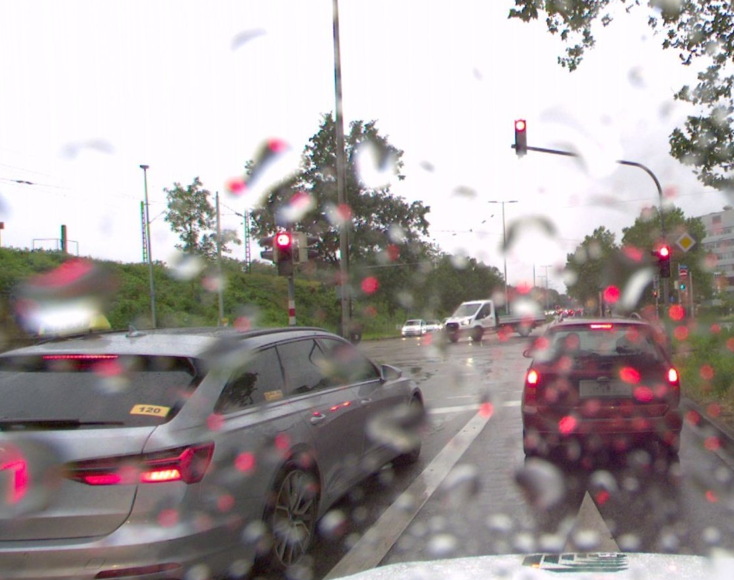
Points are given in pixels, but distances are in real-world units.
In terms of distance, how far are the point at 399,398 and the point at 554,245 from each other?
6.78ft

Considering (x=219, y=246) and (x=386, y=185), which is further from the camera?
(x=386, y=185)

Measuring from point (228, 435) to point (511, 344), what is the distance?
326cm

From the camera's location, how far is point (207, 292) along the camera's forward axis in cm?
5616

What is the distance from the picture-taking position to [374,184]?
69227 millimetres

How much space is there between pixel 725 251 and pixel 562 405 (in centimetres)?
270

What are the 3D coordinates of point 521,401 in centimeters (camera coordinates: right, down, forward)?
(150, 107, 605)

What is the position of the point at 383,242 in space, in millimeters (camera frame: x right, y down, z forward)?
(2314, -4586, 66018)

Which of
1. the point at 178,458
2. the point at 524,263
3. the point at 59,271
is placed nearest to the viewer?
the point at 178,458

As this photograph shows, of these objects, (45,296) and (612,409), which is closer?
(612,409)

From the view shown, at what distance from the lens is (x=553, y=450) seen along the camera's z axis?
5.80m

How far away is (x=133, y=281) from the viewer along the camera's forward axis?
4960cm

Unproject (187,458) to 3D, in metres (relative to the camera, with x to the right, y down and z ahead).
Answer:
(-0.77, 0.78, 3.37)

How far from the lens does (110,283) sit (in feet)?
158

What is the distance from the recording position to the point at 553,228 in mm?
6209

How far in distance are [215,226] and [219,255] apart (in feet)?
6.13

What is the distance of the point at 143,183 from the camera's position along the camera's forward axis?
40.8 m

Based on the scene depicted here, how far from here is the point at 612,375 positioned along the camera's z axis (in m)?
5.76

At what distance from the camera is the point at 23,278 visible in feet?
127

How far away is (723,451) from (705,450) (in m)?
0.21

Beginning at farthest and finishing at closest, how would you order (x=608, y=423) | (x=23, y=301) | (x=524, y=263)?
(x=23, y=301) → (x=524, y=263) → (x=608, y=423)

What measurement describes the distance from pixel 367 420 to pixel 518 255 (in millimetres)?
2074
